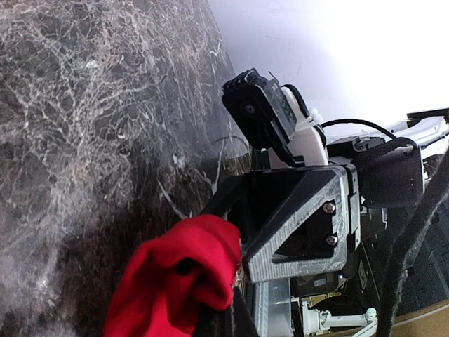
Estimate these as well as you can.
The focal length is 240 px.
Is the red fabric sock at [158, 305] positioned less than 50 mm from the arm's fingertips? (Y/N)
Y

